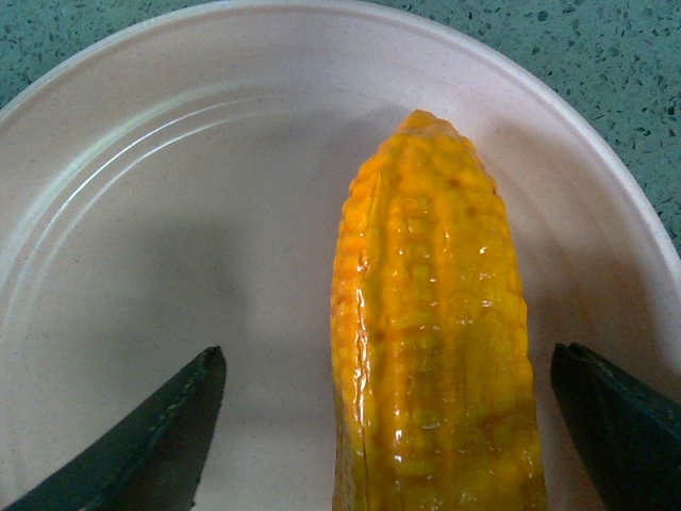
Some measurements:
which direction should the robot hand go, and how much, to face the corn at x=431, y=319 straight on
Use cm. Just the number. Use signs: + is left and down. -0.9, -2.0
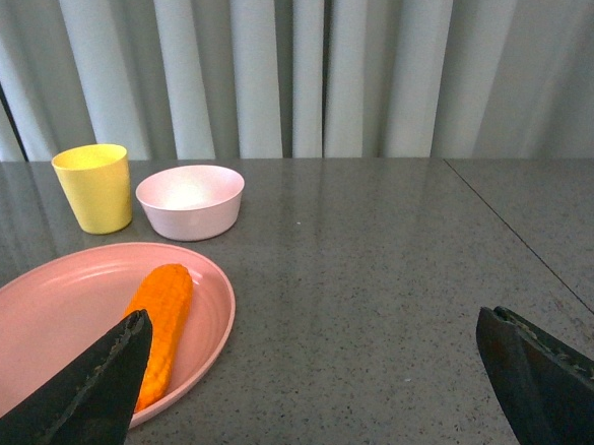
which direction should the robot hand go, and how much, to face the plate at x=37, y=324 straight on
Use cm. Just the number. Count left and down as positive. +19.5, +15.9
